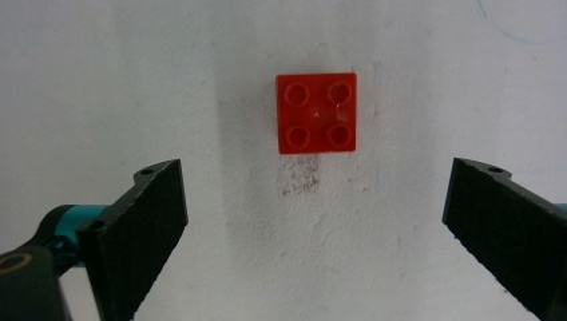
Operator: So how far away from us is the surface at [522, 265] in this picture? A rough figure will do.
Robot: Looks like 69 mm.
Operator: Next, the distance between the surface at [512, 70] and the surface at [95, 113]. A rough figure will do.
Robot: That's roughly 215 mm.
Operator: How far from the camera would you say the surface at [95, 113] is? A rough figure will do.
Robot: 146 mm.
